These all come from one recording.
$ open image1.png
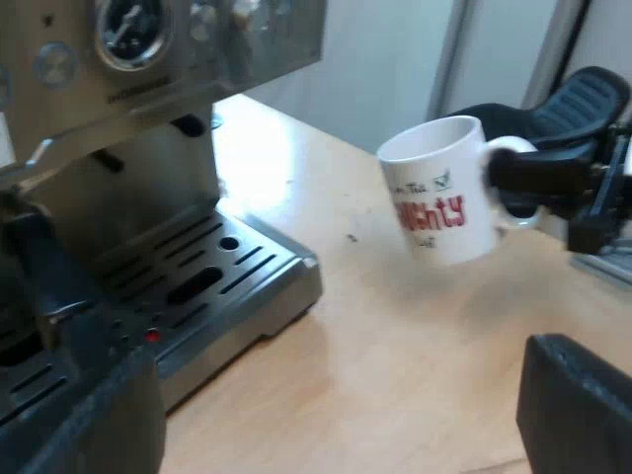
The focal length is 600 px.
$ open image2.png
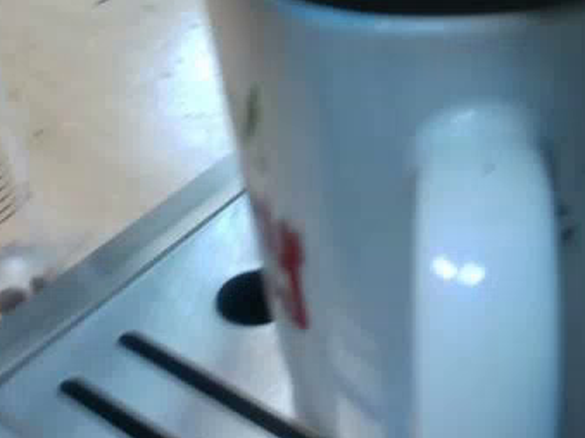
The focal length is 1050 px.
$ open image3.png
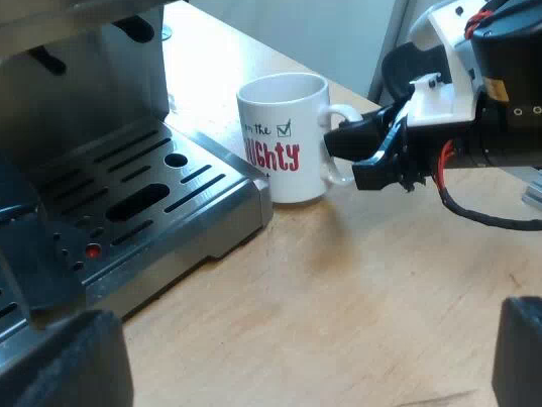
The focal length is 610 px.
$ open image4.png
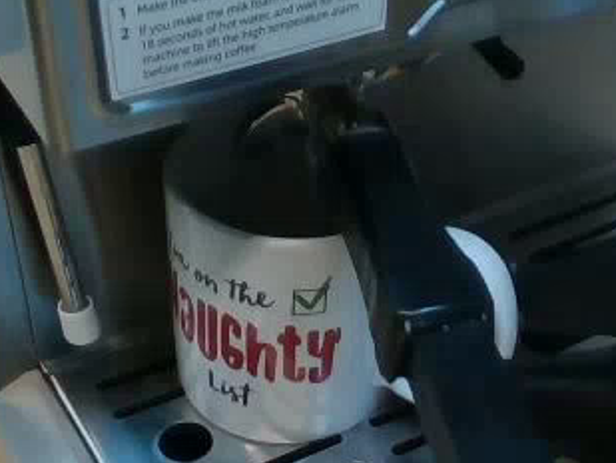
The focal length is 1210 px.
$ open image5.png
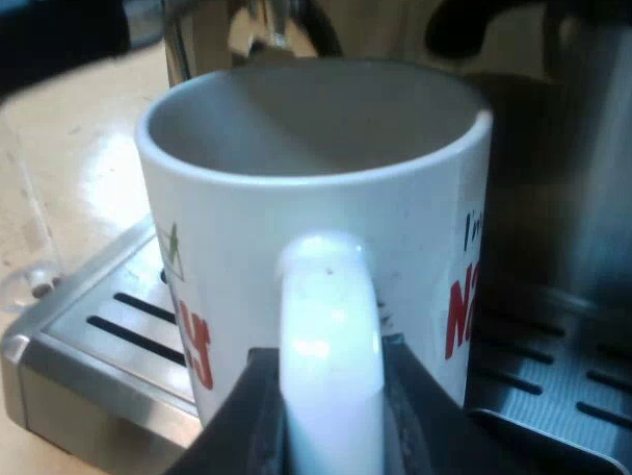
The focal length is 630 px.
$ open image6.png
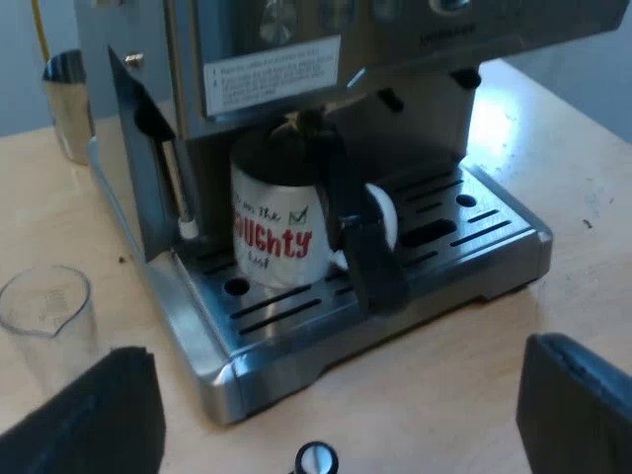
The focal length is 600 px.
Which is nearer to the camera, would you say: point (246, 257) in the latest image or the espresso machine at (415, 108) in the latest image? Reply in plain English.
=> Between point (246, 257) in the latest image and the espresso machine at (415, 108) in the latest image, the one more in the foreground is point (246, 257) in the latest image.
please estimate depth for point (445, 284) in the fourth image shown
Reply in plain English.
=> The image puts point (445, 284) in the fourth image shown at a depth of 278 millimeters.
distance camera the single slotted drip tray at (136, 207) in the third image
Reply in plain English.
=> From where the picture was taken, the single slotted drip tray at (136, 207) in the third image is about 466 millimeters away.
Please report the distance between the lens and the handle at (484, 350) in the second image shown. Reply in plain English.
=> The handle at (484, 350) in the second image shown sits 113 millimeters from the camera.
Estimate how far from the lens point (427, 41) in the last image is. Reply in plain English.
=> The z-distance from the camera to point (427, 41) in the last image is 312 millimeters.
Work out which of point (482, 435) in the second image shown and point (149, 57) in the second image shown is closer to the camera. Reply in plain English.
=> Comparing point (482, 435) in the second image shown and point (149, 57) in the second image shown, the smaller distance from the camera belongs to point (482, 435) in the second image shown.
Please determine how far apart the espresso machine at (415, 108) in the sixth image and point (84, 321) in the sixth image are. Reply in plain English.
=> Point (84, 321) in the sixth image lies at a distance from the espresso machine at (415, 108) in the sixth image of about 307 millimeters.
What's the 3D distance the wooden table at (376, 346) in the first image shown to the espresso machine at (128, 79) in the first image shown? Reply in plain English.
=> A straight line from the wooden table at (376, 346) in the first image shown to the espresso machine at (128, 79) in the first image shown would be 311 millimeters long.
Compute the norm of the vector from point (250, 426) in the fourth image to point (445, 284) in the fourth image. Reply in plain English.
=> The actual distance between point (250, 426) in the fourth image and point (445, 284) in the fourth image is close to 158 millimeters.
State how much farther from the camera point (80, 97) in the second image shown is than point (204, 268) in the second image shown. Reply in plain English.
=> Behind point (204, 268) in the second image shown, at a greater camera distance, sits point (80, 97) in the second image shown, by 177 millimeters.
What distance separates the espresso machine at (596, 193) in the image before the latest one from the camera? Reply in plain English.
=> The espresso machine at (596, 193) in the image before the latest one appears at a camera distance of 229 millimeters.
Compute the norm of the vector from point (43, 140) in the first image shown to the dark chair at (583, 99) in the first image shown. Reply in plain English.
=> The distance from point (43, 140) in the first image shown to the dark chair at (583, 99) in the first image shown is 387 millimeters.
